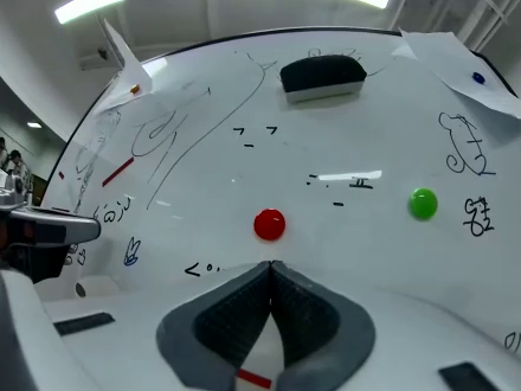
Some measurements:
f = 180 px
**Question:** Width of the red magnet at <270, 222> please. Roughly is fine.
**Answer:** 3 cm.

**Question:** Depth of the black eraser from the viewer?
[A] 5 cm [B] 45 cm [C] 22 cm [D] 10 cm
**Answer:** C

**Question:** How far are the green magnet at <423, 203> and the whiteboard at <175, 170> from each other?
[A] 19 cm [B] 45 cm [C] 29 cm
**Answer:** C

